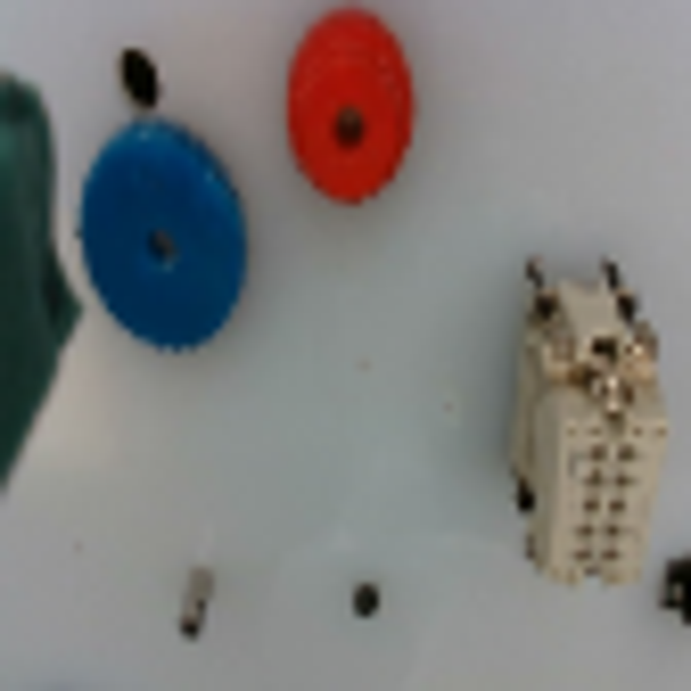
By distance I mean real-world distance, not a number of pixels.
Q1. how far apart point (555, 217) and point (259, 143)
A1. 0.159 m.

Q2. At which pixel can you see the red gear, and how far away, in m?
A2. (349, 94), 0.265 m

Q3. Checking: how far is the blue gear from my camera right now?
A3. 0.319 m.

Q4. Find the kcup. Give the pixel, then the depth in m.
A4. No kcup in view, so I can't say.

